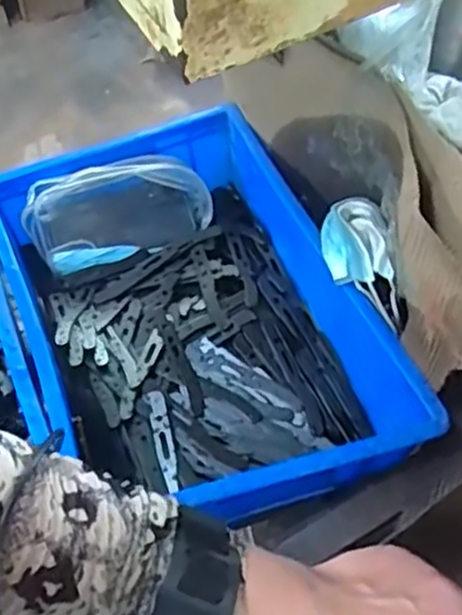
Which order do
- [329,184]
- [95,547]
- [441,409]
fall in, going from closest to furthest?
1. [95,547]
2. [441,409]
3. [329,184]

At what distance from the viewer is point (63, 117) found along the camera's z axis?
84.15 inches

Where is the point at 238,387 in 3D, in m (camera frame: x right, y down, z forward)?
(0.005, 0.075, 0.696)

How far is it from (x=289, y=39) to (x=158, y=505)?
0.922 feet

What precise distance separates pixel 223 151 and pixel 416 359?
357 mm

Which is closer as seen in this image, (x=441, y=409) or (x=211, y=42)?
(x=211, y=42)

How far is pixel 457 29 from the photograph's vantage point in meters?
0.558

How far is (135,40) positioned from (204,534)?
1.872 meters

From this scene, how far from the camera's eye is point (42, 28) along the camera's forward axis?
2050mm

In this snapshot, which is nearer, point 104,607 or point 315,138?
point 104,607

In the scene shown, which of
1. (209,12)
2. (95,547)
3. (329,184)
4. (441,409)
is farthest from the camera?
(329,184)

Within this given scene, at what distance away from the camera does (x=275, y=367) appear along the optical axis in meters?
0.708

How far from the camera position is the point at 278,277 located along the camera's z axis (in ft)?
2.486

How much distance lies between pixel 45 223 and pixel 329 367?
1.092 ft

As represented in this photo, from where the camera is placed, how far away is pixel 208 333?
0.718 m

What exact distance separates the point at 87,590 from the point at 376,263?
0.402 meters

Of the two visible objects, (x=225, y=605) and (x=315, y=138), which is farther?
(x=315, y=138)

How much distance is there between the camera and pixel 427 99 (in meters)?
0.509

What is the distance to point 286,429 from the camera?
682 millimetres

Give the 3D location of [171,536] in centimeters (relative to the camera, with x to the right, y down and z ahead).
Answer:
(-2.9, 10.6, 34.6)

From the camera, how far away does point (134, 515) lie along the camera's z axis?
1.132ft

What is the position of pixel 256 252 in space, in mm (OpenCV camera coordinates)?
(27, -63, 778)

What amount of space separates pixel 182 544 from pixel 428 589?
14.0 cm
